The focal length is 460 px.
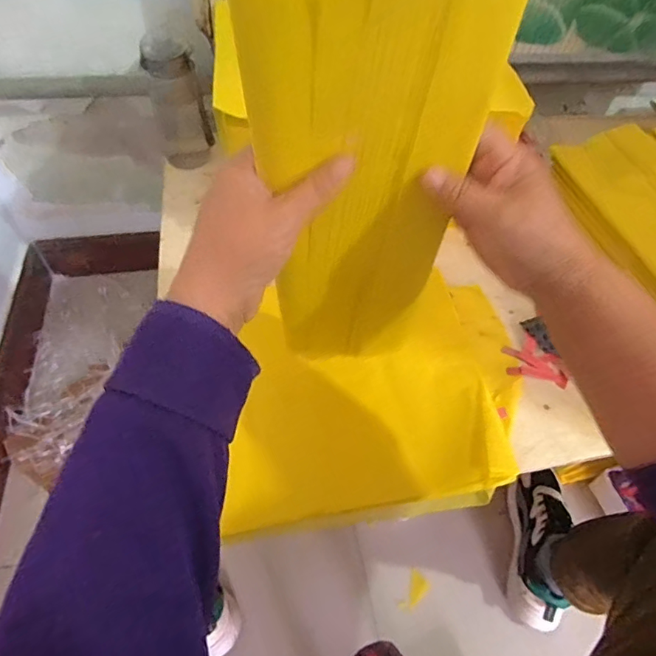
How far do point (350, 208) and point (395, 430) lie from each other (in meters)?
0.275

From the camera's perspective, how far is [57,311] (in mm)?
1024

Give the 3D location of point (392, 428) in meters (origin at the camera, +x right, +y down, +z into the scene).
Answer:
(0.067, 0.103, 0.485)

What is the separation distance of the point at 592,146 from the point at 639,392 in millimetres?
496

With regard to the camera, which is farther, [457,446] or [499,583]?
[499,583]

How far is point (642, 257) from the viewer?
533 mm

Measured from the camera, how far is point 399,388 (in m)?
0.509

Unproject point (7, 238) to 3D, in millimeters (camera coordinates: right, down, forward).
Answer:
(-626, -176, 880)

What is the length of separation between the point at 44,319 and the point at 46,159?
13.73 inches

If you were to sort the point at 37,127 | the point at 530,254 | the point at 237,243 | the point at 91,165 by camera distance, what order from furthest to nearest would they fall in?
the point at 91,165, the point at 37,127, the point at 530,254, the point at 237,243

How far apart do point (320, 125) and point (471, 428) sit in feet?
1.187

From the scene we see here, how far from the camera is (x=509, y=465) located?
46.5 cm

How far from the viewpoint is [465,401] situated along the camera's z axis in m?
0.498

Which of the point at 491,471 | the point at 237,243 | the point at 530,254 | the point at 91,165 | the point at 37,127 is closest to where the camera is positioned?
the point at 237,243

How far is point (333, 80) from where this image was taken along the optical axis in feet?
0.652

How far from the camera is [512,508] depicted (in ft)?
2.830

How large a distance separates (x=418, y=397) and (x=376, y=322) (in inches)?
4.81

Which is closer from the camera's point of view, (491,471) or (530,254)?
(530,254)

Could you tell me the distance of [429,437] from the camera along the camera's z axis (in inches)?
18.81

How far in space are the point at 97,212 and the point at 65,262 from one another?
175mm

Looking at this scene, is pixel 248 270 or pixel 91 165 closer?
pixel 248 270

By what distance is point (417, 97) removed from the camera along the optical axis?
22.2 centimetres

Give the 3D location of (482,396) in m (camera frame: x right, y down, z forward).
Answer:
(0.167, 0.073, 0.501)
